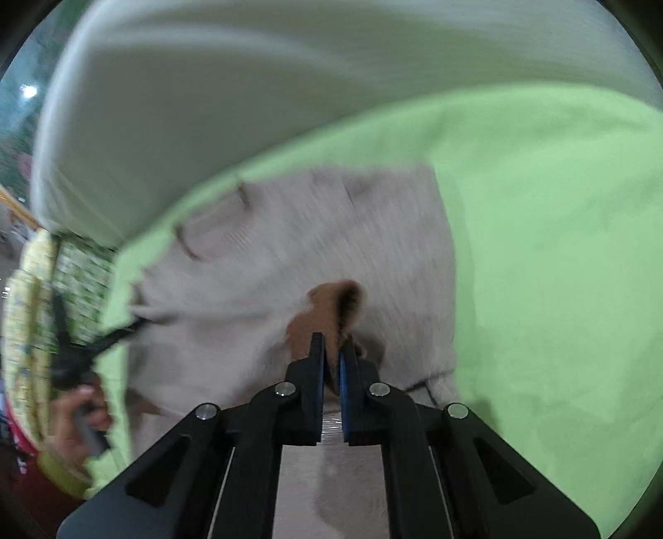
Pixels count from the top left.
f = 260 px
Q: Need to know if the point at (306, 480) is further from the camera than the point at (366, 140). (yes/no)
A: no
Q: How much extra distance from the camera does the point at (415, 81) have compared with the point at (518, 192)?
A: 3.4 cm
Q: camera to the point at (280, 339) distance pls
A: 20.0 cm
